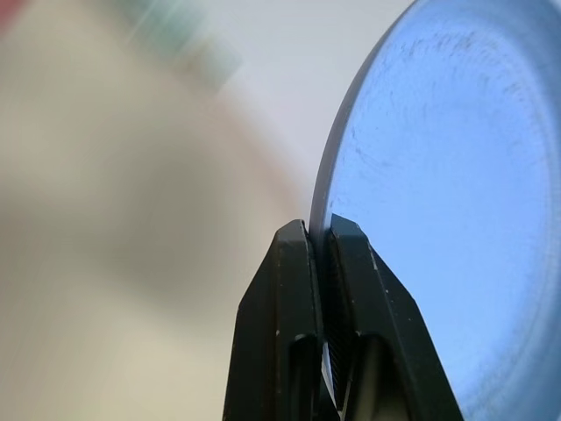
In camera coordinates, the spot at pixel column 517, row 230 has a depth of 0.16 meters.
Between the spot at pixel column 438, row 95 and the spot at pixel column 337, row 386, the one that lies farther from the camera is the spot at pixel column 438, row 95.
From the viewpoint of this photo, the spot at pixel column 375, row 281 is 0.07 meters away.
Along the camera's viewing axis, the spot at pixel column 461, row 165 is 0.14 meters out.
